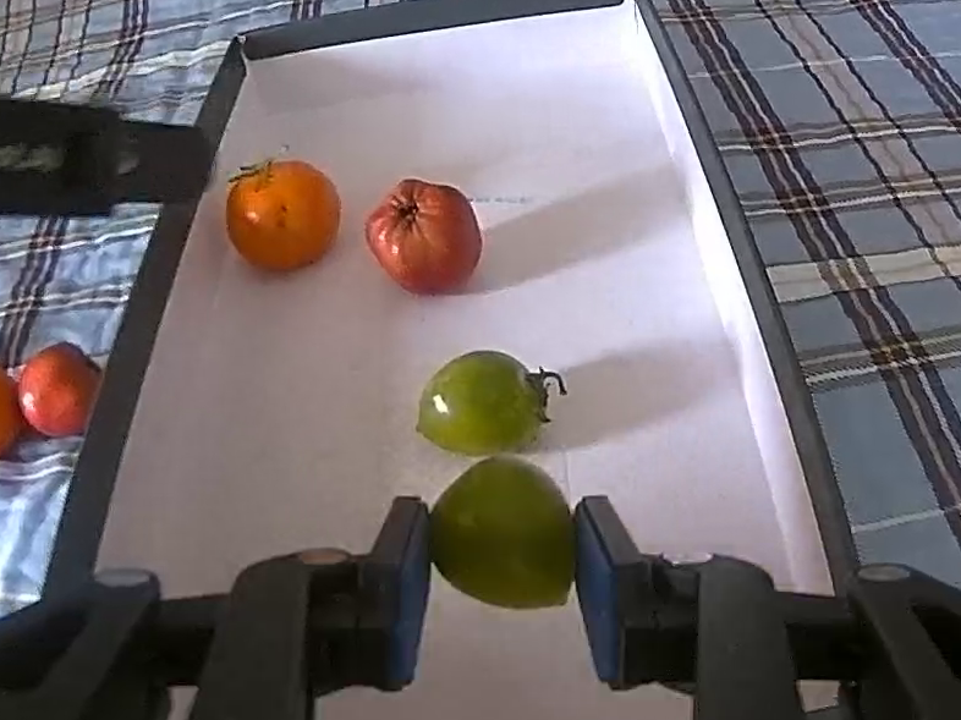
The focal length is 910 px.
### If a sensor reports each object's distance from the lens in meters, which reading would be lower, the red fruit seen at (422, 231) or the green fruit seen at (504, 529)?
the green fruit

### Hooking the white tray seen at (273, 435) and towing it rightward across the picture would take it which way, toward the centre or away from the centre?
toward the centre

